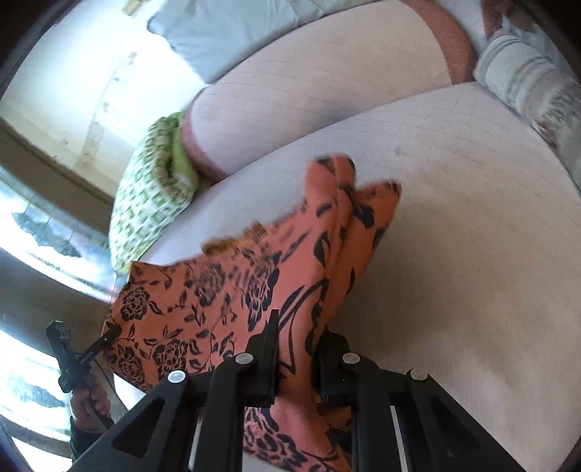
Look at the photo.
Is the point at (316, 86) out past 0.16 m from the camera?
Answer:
Yes
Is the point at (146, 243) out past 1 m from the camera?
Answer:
No
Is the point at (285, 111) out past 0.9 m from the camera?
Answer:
No
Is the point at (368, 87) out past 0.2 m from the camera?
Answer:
Yes
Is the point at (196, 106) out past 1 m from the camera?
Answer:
No
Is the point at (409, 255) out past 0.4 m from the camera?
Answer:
No
